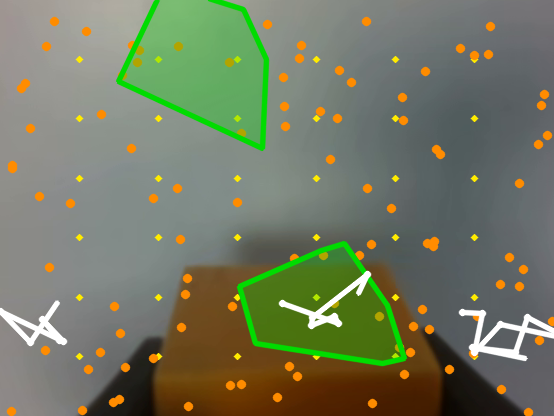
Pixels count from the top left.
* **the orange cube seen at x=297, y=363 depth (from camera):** 9.2 cm
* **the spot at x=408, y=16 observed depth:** 15.3 cm
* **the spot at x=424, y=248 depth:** 17.6 cm
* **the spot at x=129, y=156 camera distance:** 16.1 cm
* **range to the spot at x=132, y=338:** 18.0 cm
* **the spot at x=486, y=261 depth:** 17.8 cm
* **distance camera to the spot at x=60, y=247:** 16.9 cm
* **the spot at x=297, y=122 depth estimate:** 16.0 cm
